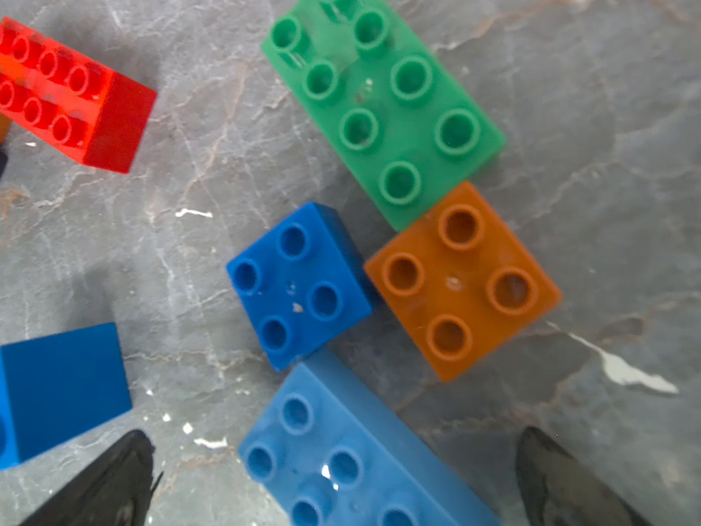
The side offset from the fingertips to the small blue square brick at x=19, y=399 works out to 3.7 inches left.
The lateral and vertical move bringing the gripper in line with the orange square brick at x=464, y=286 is 1.1 inches right and 1.6 inches up.
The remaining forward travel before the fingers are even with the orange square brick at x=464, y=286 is 0.4 inches.
